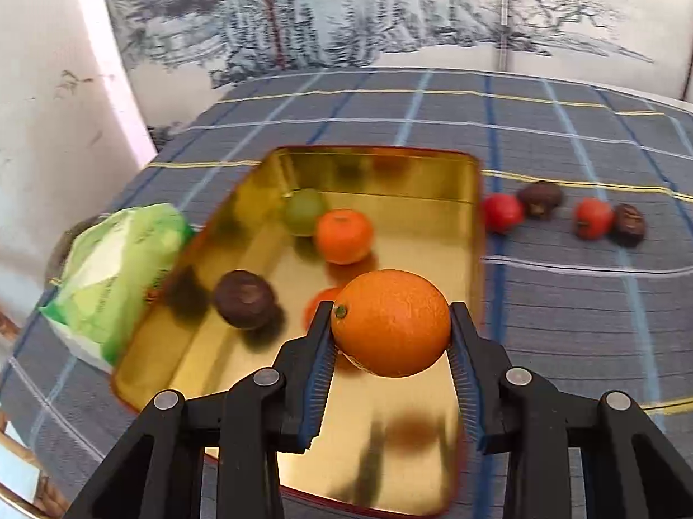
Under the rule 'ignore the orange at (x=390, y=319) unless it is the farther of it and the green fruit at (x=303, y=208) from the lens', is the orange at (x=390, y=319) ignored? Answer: yes
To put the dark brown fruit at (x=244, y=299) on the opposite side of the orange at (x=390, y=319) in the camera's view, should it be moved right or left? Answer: right
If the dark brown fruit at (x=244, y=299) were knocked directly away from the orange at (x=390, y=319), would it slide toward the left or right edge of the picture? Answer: left
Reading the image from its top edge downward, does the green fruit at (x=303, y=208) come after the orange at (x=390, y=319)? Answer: no
